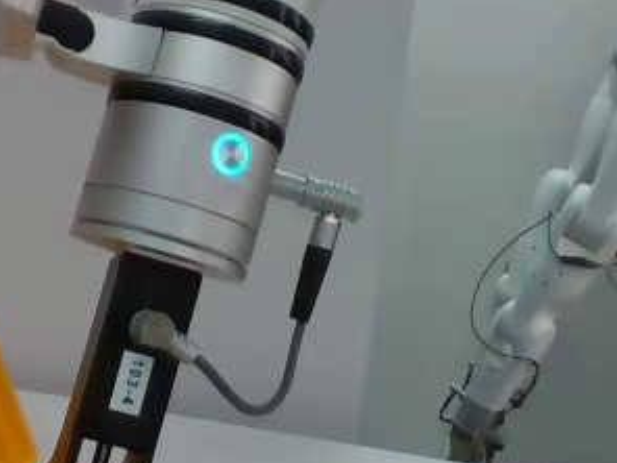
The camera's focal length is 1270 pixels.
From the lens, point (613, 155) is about 185.8 cm away.
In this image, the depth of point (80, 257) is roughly 82.8 cm.
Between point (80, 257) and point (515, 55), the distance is 159.9 cm.
